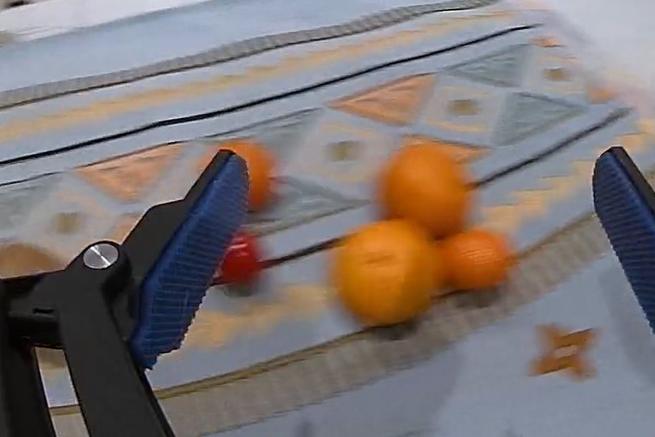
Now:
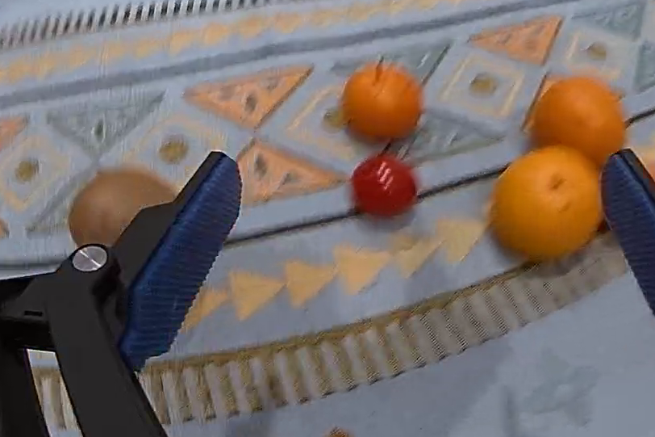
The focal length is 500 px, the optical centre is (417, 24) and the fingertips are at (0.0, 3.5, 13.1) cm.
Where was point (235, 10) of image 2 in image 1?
[123, 85]
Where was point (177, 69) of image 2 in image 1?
[70, 146]
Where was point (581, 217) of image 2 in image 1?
[410, 288]
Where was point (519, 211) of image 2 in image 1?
[353, 281]
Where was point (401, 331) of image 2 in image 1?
[257, 385]
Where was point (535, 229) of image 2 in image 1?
[363, 299]
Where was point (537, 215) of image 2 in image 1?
[366, 287]
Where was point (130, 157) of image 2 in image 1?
[33, 230]
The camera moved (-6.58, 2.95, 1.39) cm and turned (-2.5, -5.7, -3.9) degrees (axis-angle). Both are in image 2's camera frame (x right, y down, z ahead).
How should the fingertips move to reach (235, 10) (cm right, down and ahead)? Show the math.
In image 1: (123, 85)
Lens distortion: too large to triangulate
Depth by eye ≈ 35.7 cm
Right of the camera ≈ -13.6 cm
Down from the camera ≈ -1.0 cm
From the fingertips = (right, down, depth) - fingertips = (-13.6, -1.0, 35.7) - (0.0, 3.5, 13.1) = (-13.6, -4.5, 22.6) cm
Is that point where the fingertips would close? no
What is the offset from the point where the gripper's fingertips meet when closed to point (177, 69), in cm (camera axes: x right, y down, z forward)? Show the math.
In image 1: (70, 146)
Lens distortion: too large to triangulate
Depth by eye ≈ 30.6 cm
Right of the camera ≈ -16.0 cm
Down from the camera ≈ 3.0 cm
From the fingertips = (right, down, depth) - fingertips = (-16.0, 3.0, 30.6) - (0.0, 3.5, 13.1) = (-16.0, -0.5, 17.5) cm
Is that point where the fingertips would close? no
